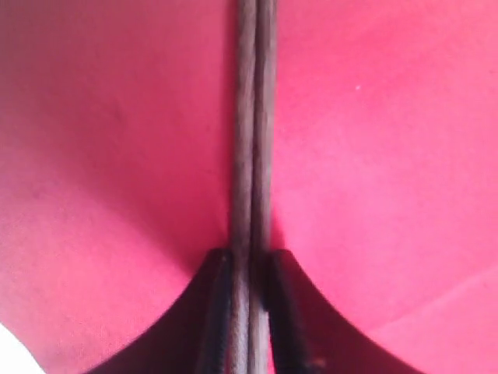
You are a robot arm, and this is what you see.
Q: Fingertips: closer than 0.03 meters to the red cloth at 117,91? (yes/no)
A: no
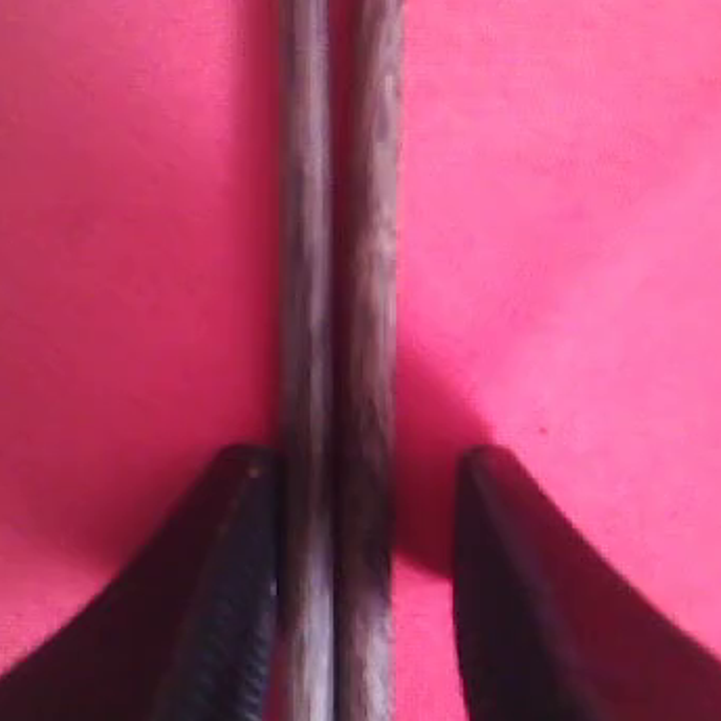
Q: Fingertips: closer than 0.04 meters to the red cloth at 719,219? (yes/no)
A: no
